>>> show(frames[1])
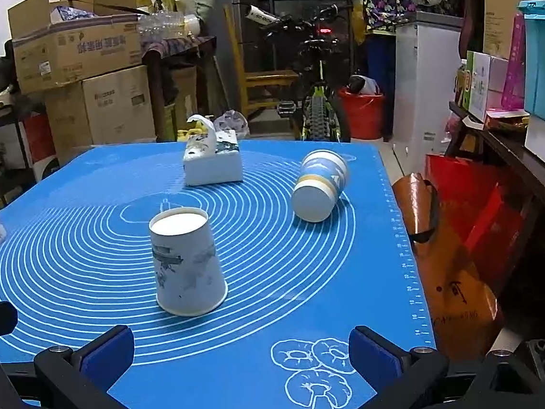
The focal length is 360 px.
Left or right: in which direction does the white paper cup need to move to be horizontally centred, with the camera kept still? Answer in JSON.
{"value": "right"}
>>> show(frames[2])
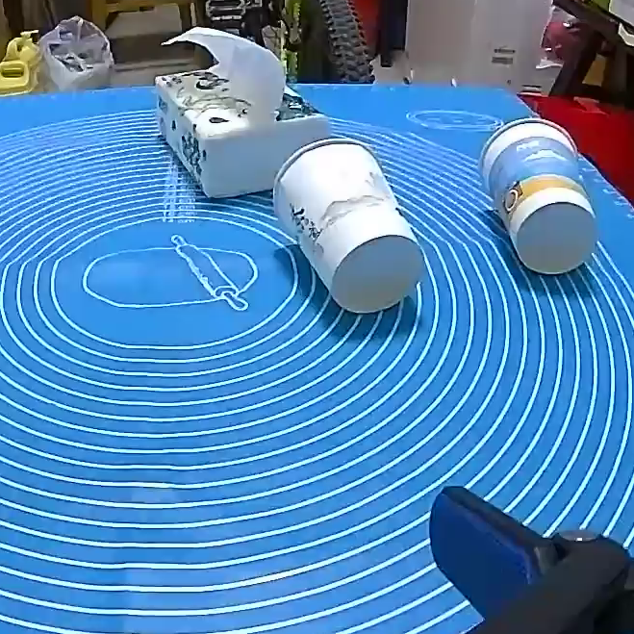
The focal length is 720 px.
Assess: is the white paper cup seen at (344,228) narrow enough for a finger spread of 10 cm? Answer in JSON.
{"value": true}
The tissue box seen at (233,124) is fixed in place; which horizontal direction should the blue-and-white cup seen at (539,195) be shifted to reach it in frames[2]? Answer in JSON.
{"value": "left"}
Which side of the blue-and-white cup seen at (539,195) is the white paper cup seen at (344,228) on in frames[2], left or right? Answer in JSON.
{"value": "left"}
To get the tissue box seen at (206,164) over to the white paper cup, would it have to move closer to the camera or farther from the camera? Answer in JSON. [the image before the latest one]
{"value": "closer"}
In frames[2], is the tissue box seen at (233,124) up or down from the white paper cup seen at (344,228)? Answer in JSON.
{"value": "up"}
